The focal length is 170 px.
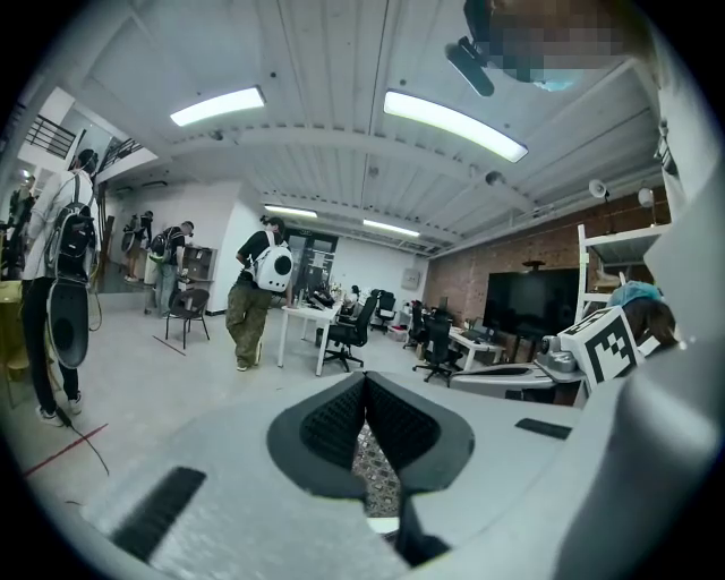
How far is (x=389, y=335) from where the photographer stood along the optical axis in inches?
174.73

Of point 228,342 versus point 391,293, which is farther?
point 391,293

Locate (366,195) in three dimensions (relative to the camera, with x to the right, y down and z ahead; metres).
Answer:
(0.070, -1.783, 3.037)

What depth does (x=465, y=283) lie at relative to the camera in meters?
3.31

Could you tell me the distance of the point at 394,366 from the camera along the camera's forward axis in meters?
2.64

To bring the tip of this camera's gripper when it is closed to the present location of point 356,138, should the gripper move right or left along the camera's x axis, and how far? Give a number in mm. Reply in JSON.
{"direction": "left", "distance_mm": 81}

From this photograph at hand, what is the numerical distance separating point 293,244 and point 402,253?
333.9 cm

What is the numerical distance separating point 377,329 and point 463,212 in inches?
149.58

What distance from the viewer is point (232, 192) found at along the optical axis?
262.6 centimetres

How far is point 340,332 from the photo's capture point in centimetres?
223.0

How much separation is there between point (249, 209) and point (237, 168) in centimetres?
97.0

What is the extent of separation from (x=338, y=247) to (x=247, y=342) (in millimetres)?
3793

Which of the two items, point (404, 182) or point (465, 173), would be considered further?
point (404, 182)

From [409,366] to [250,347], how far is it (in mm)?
2425

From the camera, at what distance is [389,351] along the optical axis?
3.30 metres

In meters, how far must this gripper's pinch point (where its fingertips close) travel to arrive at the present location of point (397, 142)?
2.30

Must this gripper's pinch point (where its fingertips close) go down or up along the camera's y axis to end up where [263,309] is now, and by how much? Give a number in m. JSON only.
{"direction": "down", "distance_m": 0.172}

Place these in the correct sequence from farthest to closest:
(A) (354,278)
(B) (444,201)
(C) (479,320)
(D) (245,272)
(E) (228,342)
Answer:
(A) (354,278) → (B) (444,201) → (C) (479,320) → (E) (228,342) → (D) (245,272)

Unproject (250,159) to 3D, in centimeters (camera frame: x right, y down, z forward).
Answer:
(-182.8, -211.6, 209.8)

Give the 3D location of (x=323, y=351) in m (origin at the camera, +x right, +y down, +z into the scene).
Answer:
(-0.455, 0.736, 1.881)

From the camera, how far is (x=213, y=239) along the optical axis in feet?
8.51

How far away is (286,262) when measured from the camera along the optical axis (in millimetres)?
1487

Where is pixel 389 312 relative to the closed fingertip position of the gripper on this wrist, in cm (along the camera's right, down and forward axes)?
(75.8, 64.3, 479.4)

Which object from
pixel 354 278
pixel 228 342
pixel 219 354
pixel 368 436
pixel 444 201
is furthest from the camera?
pixel 354 278

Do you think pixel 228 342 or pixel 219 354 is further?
pixel 228 342

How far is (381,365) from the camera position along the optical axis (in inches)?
101.78

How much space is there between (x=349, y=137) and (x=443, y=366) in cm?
374.6
